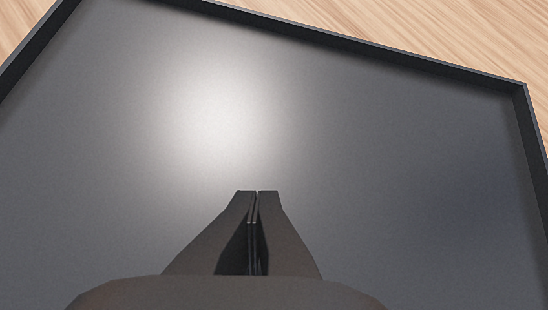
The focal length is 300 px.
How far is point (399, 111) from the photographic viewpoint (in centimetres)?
19.8

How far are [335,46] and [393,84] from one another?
4.8 cm

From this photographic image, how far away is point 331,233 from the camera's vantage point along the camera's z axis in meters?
0.153

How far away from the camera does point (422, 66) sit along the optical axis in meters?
0.216

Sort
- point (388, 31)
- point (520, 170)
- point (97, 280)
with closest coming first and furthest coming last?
1. point (97, 280)
2. point (520, 170)
3. point (388, 31)

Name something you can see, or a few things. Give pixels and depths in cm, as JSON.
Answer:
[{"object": "tray", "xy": [260, 112], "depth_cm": 18.0}]

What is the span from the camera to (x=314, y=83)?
19.7 cm

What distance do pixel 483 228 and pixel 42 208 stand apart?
8.80 inches

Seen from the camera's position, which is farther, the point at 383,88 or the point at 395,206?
the point at 383,88

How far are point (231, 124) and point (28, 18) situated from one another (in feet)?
0.478

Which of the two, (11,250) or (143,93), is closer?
(11,250)

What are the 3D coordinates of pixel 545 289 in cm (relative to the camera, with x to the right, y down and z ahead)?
(14.1, 7.0, 15.8)

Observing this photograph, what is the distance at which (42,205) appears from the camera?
0.453 feet

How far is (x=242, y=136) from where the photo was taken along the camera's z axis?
17.1 cm

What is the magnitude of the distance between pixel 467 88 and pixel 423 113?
0.048 meters

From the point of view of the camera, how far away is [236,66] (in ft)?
0.636

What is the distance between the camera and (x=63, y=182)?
0.473 feet

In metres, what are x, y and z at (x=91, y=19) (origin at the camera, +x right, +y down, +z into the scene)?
(-0.116, -0.086, 0.193)
